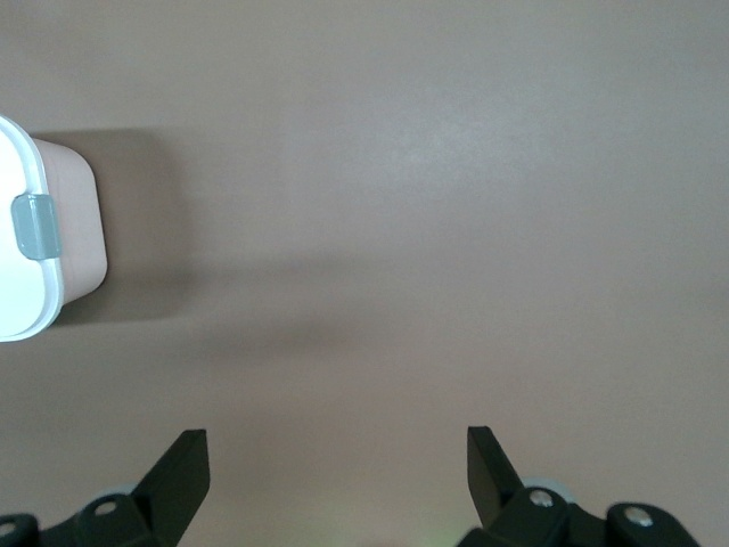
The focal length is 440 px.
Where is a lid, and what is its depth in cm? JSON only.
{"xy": [31, 279], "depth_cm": 44.5}
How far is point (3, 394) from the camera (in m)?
0.63
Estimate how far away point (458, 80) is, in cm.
55.2
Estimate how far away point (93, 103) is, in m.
0.56
